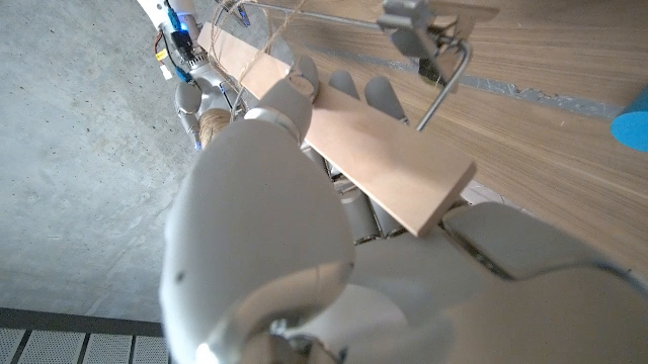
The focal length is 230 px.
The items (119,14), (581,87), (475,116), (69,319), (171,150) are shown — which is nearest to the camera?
(581,87)

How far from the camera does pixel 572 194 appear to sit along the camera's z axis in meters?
0.312

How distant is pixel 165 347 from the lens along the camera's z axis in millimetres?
1268

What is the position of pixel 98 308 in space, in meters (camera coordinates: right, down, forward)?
(-1.124, 0.570, 1.150)

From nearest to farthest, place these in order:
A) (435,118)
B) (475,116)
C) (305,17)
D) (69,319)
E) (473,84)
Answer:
(473,84)
(475,116)
(435,118)
(305,17)
(69,319)

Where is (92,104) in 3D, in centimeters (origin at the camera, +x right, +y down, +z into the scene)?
(-78.9, -26.6, 78.5)

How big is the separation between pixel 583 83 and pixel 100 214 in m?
1.398

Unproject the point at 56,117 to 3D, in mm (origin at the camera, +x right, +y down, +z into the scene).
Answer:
(-888, -217, 762)

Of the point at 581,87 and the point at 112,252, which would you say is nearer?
the point at 581,87

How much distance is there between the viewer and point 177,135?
932mm

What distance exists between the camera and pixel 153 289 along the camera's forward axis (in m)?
1.222

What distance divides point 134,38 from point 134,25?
0.036 meters

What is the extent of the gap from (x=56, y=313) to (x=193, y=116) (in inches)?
55.12

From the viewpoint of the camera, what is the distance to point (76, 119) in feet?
2.577

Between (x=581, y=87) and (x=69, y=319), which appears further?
(x=69, y=319)

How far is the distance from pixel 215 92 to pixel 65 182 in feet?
2.880

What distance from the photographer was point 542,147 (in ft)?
0.975

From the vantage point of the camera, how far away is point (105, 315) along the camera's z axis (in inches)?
46.63

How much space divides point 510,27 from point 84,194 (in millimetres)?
1318

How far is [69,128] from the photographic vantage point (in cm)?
78.8

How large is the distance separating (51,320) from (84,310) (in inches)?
4.21

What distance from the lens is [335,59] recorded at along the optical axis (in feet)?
2.081
